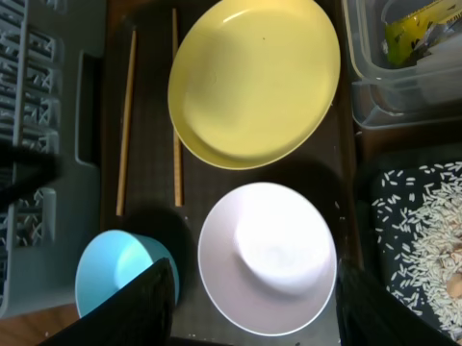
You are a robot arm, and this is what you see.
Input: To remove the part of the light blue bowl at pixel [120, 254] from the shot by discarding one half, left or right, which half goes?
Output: Left.
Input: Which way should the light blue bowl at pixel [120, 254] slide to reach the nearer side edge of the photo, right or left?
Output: Left.
